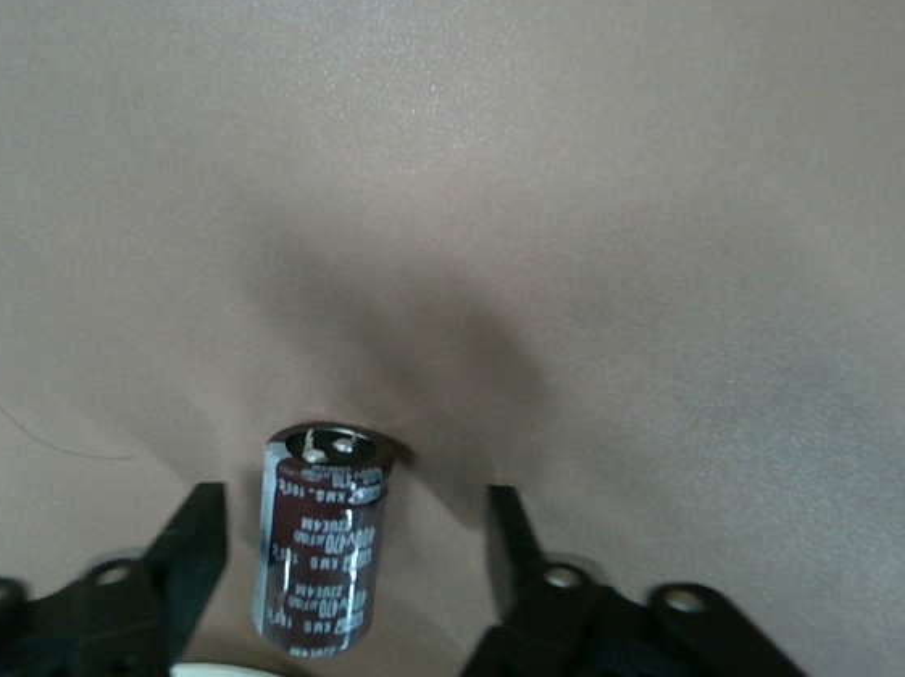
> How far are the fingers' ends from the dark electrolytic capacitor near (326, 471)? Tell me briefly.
Right now, the dark electrolytic capacitor near (326, 471) is 3.6 cm from the gripper tips.
